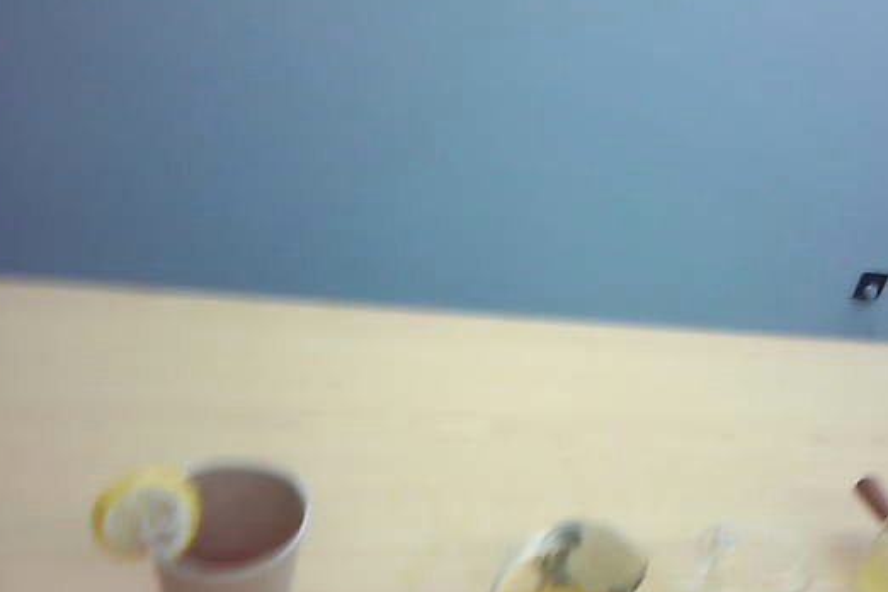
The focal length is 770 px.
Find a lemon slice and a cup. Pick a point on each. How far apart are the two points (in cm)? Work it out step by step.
Lemon slice: pixel (145, 514), depth ≈ 35.5 cm
Cup: pixel (228, 587), depth ≈ 34.5 cm
Offset in the image plane ≈ 5.2 cm
Depth offset = 35.5 − 34.5 = 1.0 cm
Total distance = √(offset in the image plane² + depth offset²) = √(5.2² + 1.0²) = 5.3 cm
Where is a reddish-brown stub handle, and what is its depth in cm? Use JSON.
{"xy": [870, 492], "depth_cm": 57.6}
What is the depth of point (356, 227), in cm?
180.0
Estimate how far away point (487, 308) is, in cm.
201.1
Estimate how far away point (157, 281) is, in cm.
176.2
